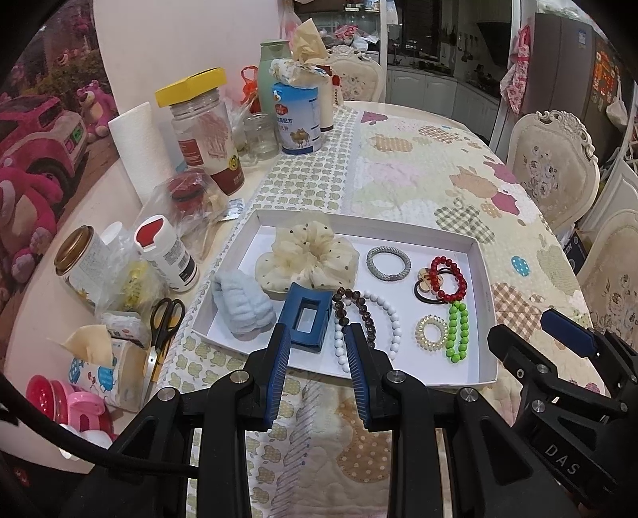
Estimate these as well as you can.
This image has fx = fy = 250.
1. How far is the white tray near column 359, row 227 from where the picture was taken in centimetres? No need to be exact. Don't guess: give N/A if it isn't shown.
Approximately 35cm.
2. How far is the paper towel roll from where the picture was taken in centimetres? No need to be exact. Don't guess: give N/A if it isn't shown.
I'd estimate 29cm.
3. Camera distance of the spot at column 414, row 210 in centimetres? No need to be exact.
Depth: 39cm.
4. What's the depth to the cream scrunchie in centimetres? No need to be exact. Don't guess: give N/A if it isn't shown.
Approximately 30cm.
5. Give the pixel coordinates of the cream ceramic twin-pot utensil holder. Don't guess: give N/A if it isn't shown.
N/A
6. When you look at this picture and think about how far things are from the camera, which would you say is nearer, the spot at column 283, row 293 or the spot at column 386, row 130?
That would be the spot at column 283, row 293.
